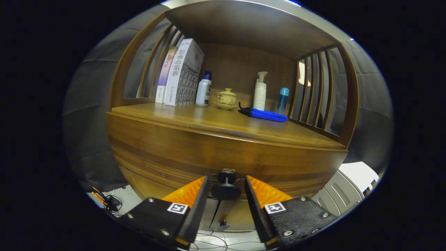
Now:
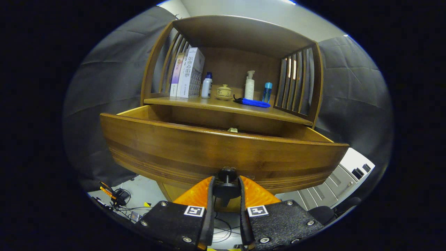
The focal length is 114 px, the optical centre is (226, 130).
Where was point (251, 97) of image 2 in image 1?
[262, 107]
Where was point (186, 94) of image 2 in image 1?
[173, 100]
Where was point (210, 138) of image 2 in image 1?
moved
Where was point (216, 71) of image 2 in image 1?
[217, 72]
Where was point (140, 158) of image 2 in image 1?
moved
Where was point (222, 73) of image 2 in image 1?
[225, 74]
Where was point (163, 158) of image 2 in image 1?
moved
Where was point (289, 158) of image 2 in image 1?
moved
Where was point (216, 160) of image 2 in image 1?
moved
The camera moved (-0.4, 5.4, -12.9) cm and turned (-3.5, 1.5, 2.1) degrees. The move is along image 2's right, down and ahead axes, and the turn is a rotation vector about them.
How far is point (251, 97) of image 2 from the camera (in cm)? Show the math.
In image 1: (262, 107)
Lens distortion: too large to triangulate
Depth ≈ 51.1 cm
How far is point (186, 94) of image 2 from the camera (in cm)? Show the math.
In image 1: (173, 100)
Lens distortion: too large to triangulate
Depth ≈ 39.1 cm
